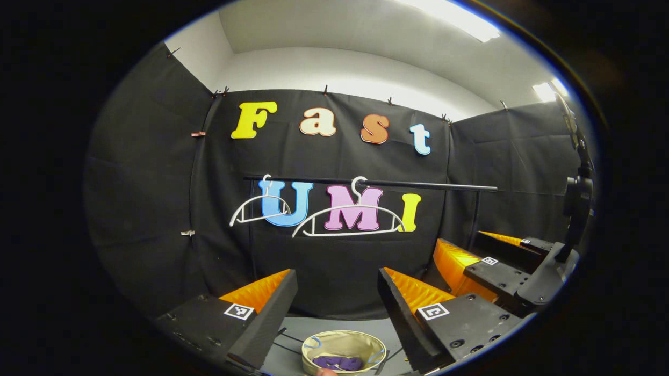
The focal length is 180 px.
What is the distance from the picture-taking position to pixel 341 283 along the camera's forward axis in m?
1.056

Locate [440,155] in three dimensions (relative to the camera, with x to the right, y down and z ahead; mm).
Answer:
(825, -291, 1138)

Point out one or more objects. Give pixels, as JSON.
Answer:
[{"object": "black rail", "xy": [423, 185]}, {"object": "purple garment", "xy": [337, 362]}, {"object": "beige round hamper", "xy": [344, 340]}]

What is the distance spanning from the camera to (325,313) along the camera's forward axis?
105.7 cm

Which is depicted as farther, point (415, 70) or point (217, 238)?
point (415, 70)

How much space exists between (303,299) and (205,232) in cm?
90.3

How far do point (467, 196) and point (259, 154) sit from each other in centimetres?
149.1

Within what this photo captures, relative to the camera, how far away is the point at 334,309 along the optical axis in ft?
3.489

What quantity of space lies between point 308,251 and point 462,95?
2.774 meters

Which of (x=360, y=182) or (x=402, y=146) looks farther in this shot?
(x=402, y=146)

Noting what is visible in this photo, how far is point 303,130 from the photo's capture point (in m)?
1.016

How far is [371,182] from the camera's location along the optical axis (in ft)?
1.650

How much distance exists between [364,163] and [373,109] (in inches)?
18.47

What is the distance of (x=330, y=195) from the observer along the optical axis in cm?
103.5

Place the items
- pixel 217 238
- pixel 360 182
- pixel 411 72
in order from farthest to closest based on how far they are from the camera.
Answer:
pixel 411 72 → pixel 217 238 → pixel 360 182

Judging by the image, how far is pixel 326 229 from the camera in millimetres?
1047

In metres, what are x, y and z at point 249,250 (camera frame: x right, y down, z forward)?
(-0.571, 0.474, 0.982)

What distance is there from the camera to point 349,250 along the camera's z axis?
1.051 meters
